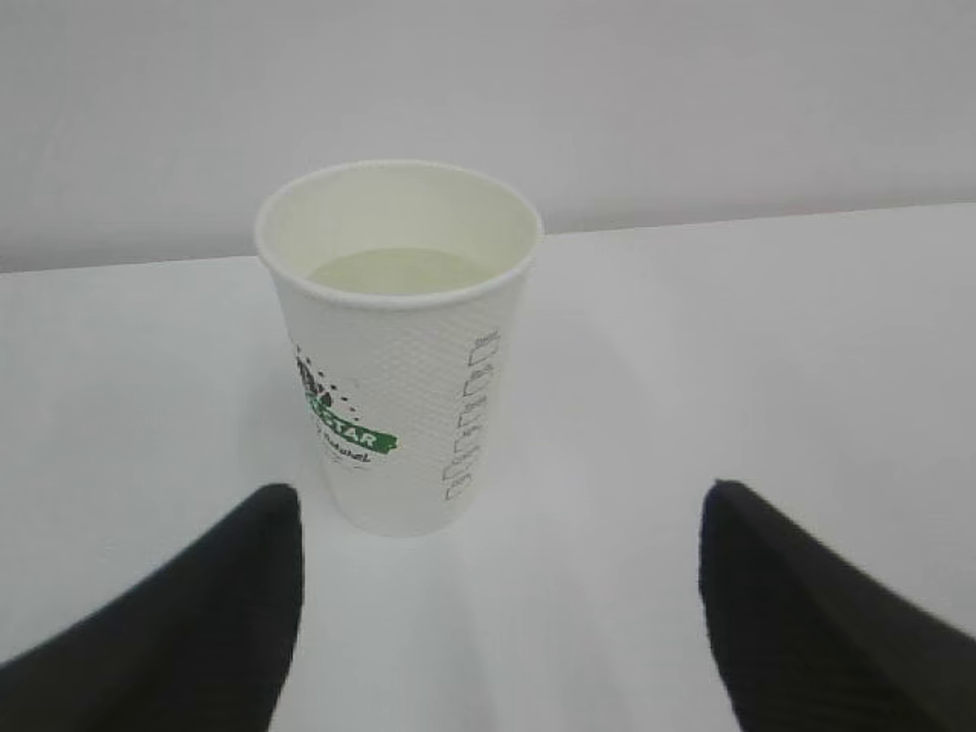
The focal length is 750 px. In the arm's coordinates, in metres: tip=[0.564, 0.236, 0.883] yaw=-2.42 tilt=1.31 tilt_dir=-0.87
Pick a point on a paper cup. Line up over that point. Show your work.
Paper cup: at (400, 343)
Going straight down, the gripper lands: below the image
Gap right in the image ≈ -0.025 m
Gap up in the image ≈ 0.088 m
Image right, in the arm's axes = (cos(yaw), sin(yaw)) = (cos(-2.42), sin(-2.42)) = (-0.751, -0.661)
Image up, in the arm's axes = (-sin(yaw), cos(yaw)) = (0.661, -0.751)
Move = gap right · image right + gap up · image up = -0.025 · (-0.751, -0.661) + 0.088 · (0.661, -0.751) = (0.077, -0.050) m
Goal = tip + move = (0.564, 0.236) + (0.077, -0.050) = (0.641, 0.186) m
Distance to move = √(0.077² + (-0.050)²) = 0.092 m
Lined up before the move (within 0.02 m)? 0.092 ≥ 0.02, so no
